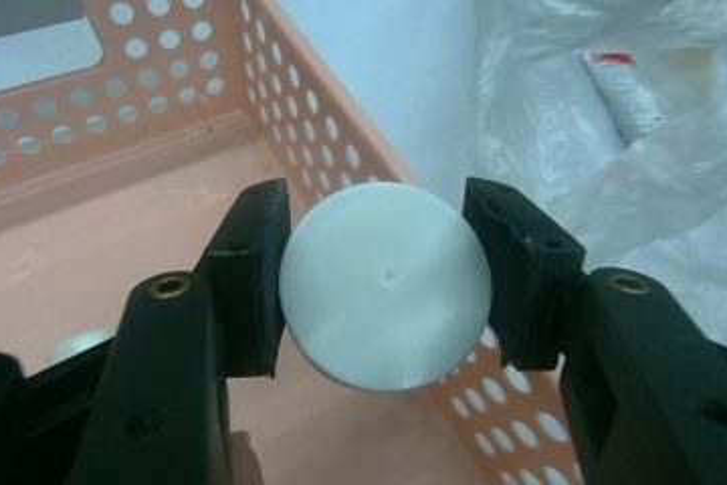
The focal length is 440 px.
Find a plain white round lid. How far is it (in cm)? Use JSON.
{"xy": [384, 275], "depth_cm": 7.7}
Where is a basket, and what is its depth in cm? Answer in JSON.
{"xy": [93, 164], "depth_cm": 22.0}
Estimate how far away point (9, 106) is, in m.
0.183
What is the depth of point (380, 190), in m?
0.084
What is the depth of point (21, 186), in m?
0.209
